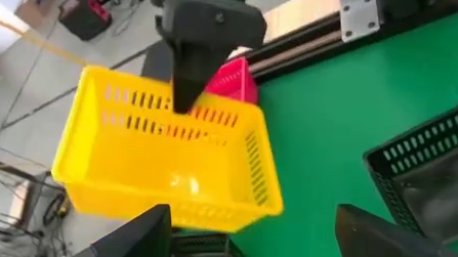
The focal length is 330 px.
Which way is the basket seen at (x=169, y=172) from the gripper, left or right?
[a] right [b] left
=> b
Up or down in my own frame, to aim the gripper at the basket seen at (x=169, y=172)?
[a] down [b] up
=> a
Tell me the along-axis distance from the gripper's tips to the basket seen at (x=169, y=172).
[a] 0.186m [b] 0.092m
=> a
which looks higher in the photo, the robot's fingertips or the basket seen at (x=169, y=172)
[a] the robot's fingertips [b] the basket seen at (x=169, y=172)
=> b
